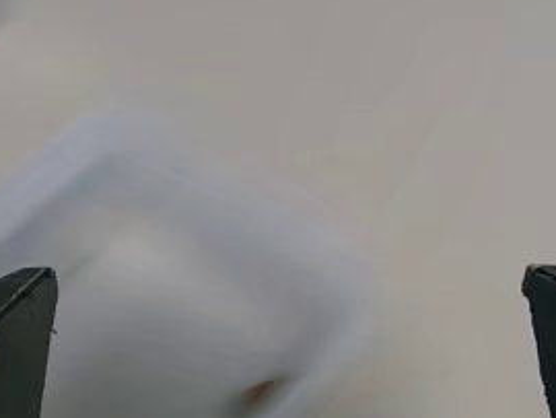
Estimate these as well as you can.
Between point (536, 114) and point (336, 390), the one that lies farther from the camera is point (536, 114).
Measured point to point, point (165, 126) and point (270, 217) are 66 mm apart.
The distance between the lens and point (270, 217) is 283 mm.
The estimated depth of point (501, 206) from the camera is 282 mm.
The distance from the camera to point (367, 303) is 259 mm.
